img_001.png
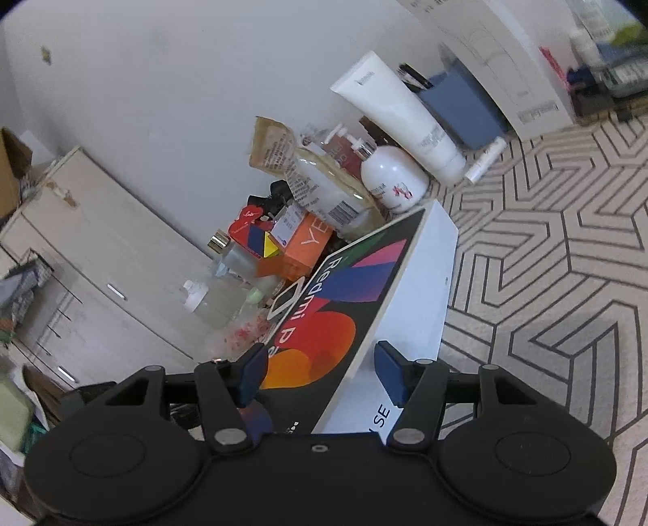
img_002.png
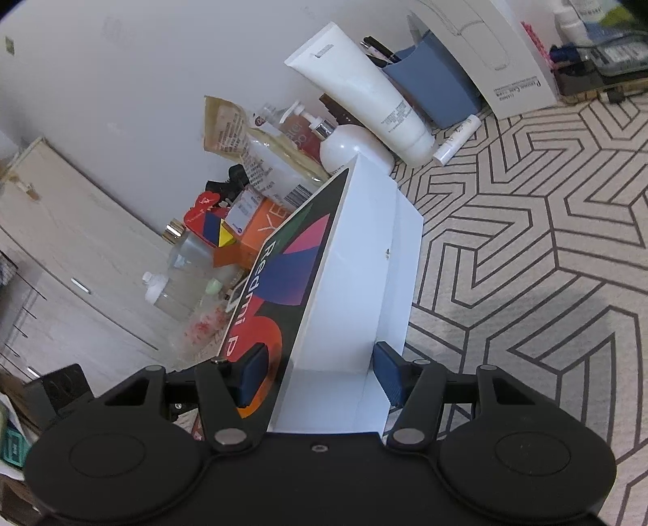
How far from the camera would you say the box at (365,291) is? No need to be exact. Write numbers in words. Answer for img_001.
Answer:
Two hundred nine millimetres.
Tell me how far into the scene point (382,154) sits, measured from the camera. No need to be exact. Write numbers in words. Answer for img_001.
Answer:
Three hundred sixty-three millimetres.
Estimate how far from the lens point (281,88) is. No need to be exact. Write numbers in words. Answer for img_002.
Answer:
Four hundred ten millimetres.
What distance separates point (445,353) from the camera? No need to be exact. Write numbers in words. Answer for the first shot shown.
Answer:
One hundred ninety-seven millimetres.
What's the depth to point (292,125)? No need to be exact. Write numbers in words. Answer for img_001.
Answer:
Five hundred sixteen millimetres.
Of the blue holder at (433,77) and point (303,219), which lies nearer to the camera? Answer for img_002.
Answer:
Point (303,219).
